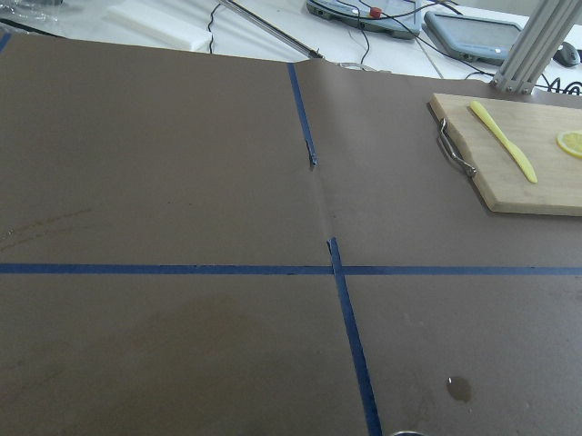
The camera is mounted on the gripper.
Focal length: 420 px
- more distant of point (247,150) / point (74,417): point (247,150)
- sensor-to-point (530,240) distance: 49.3 cm
- point (448,363) z-depth: 36.7 cm
- depth reading for point (140,92): 55.0 cm
- 3D dist point (247,303) to point (74,417): 15.1 cm
- point (247,303) distance from lens: 37.1 cm
- depth at point (5,289): 34.0 cm
- point (247,150)–point (140,92) distance: 17.0 cm
